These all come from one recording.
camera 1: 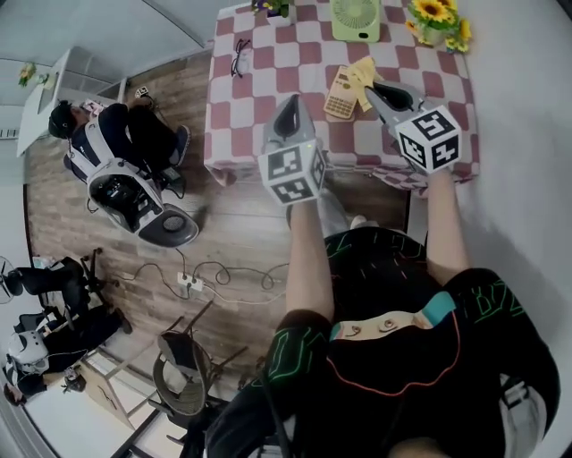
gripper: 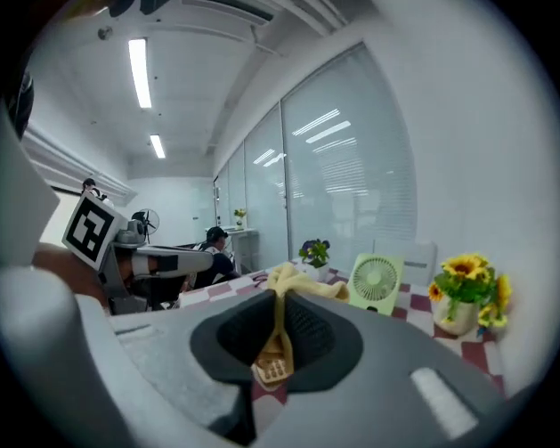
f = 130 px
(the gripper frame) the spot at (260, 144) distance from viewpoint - 1.7 m
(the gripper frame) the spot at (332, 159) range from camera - 0.9 m
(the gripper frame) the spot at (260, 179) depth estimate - 1.8 m
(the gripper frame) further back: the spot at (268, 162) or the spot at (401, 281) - the spot at (268, 162)
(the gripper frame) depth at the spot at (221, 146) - 3.3 m
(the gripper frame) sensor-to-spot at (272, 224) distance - 1.6 m
